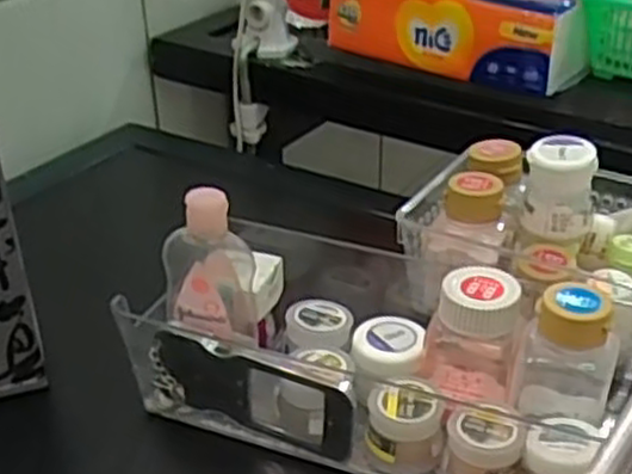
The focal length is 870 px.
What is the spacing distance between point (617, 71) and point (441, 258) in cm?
24.5

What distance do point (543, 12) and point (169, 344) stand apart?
322mm

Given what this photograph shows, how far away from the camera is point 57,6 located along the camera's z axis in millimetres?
651

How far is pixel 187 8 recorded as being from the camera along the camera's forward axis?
87.0 centimetres

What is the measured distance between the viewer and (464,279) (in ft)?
1.253

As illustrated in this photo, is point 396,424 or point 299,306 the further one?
point 299,306

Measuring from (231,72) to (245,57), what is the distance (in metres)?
0.019

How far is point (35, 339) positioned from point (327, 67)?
0.341 meters

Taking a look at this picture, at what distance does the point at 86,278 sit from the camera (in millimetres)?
581

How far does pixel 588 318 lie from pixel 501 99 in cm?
28.8

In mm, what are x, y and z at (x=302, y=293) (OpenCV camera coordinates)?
(-7, 29, 449)

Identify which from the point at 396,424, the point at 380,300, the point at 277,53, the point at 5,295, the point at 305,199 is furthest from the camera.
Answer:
the point at 277,53

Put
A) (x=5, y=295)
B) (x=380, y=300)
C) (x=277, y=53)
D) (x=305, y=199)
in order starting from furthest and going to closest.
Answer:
1. (x=277, y=53)
2. (x=305, y=199)
3. (x=380, y=300)
4. (x=5, y=295)

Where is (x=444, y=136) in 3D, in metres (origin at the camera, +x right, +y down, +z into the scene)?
(0.090, -0.070, 0.614)

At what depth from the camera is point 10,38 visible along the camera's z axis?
0.637 m

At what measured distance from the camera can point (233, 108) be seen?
2.302 ft

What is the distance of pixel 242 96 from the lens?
690 mm

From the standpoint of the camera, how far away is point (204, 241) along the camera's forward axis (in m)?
0.387

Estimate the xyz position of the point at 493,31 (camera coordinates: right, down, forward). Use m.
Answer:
(0.114, -0.131, 0.567)

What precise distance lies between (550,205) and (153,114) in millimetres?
418

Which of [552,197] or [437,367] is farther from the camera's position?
[552,197]

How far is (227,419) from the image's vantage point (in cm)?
39.6

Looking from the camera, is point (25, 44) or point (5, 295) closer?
point (5, 295)
